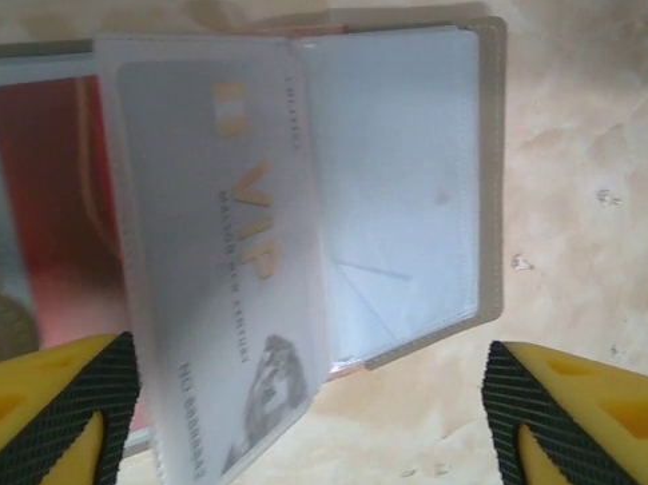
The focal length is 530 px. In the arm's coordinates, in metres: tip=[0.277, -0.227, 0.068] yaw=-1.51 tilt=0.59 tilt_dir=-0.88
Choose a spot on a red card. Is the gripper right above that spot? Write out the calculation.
Red card: pixel (43, 195)
Spot straight below the gripper: (249, 309)
Gap right in the image ≈ -0.040 m
Gap up in the image ≈ 0.027 m
Image right, in the arm's axes = (cos(yaw), sin(yaw)) = (cos(-1.51), sin(-1.51)) = (0.061, -0.998)
Image up, in the arm's axes = (-sin(yaw), cos(yaw)) = (0.998, 0.061)
Move = gap right · image right + gap up · image up = -0.040 · (0.061, -0.998) + 0.027 · (0.998, 0.061) = (0.025, 0.042) m
Target = tip + move = (0.277, -0.227) + (0.025, 0.042) = (0.302, -0.185) m
Length of the move = √(0.025² + 0.042²) = 0.049 m
Lined up (within 0.02 m)? 0.049 ≥ 0.02, so no
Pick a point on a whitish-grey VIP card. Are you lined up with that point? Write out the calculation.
Whitish-grey VIP card: pixel (225, 275)
Spot straight below the gripper: (249, 309)
Gap right in the image ≈ -0.006 m
Gap up in the image ≈ 0.009 m
Image right, in the arm's axes = (cos(yaw), sin(yaw)) = (cos(-1.51), sin(-1.51)) = (0.061, -0.998)
Image up, in the arm's axes = (-sin(yaw), cos(yaw)) = (0.998, 0.061)
Move = gap right · image right + gap up · image up = -0.006 · (0.061, -0.998) + 0.009 · (0.998, 0.061) = (0.009, 0.007) m
Target = tip + move = (0.277, -0.227) + (0.009, 0.007) = (0.286, -0.220) m
Length of the move = √(0.009² + 0.007²) = 0.011 m
Lined up (within 0.02 m)? 0.011 < 0.02, so yes
